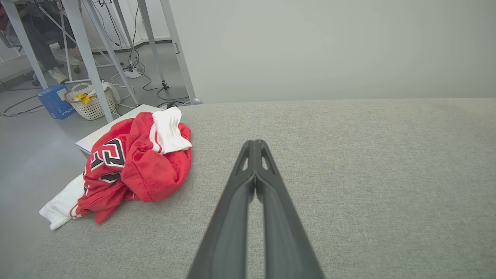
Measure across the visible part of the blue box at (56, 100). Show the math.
True span ≈ 18.9 cm
Edge pixels: (49, 87), (65, 117)
Span in pixels = sqrt((65 - 49)^2 + (117 - 87)^2) = 34 px
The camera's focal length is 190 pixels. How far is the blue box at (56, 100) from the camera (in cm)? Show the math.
Depth = focal length * true span / span in pixels = 190 * 18.9 / 34 = 105.6 cm
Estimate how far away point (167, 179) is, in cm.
20.9
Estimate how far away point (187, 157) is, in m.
0.28
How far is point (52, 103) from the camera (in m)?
1.04
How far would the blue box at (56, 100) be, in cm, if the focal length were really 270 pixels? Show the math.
Depth = focal length * true span / span in pixels = 270 * 18.9 / 34 = 150.1 cm
